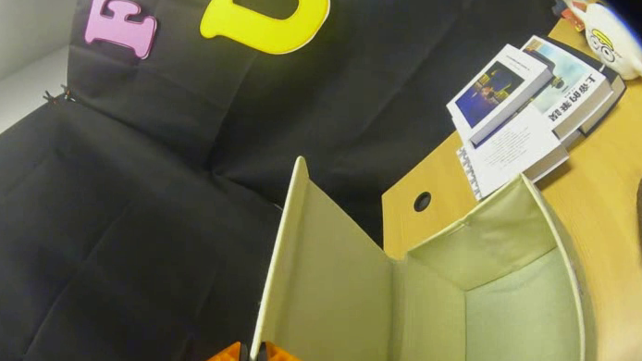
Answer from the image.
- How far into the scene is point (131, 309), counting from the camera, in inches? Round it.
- 22 in
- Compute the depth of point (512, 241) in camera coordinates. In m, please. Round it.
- 0.32 m
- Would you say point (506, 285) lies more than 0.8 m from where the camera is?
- no
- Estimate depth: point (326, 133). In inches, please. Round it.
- 34 in
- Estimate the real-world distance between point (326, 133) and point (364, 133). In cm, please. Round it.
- 11 cm
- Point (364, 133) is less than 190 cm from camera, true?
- yes
